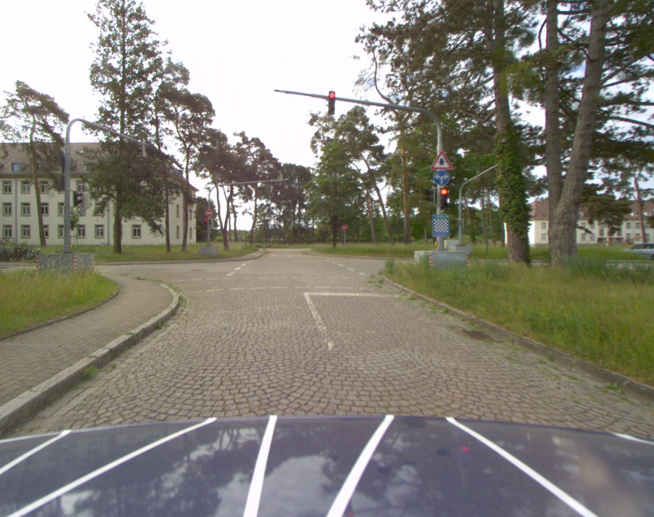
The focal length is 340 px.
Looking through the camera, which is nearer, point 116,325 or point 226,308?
point 116,325

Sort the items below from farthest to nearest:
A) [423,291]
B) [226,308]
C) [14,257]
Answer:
[14,257] > [423,291] > [226,308]

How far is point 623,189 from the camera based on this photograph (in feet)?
257

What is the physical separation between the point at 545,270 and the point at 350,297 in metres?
6.48

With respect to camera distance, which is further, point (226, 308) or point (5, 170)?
point (5, 170)

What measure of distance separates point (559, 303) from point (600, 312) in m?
0.75

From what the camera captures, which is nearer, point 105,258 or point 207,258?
point 105,258

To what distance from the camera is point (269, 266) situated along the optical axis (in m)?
21.0

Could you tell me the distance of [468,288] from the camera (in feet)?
30.9

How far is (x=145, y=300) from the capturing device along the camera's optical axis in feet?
29.0

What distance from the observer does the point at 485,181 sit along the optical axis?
224ft

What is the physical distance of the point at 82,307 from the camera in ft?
22.8

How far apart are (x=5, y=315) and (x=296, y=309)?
5680mm

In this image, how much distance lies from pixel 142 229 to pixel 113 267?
3461cm

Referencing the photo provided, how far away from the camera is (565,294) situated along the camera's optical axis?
919cm

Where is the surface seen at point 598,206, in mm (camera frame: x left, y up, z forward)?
(-23872, 4730, 35269)

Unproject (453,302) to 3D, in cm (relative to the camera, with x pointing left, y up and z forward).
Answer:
(-288, -102, 885)

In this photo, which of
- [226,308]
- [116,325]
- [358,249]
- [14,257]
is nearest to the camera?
[116,325]

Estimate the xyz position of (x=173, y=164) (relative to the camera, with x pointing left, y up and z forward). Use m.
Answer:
(12.64, 7.64, 26.19)

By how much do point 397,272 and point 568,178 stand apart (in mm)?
6983

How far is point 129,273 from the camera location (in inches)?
663

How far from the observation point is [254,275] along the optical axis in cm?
1620

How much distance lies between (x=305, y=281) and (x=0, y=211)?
199 ft
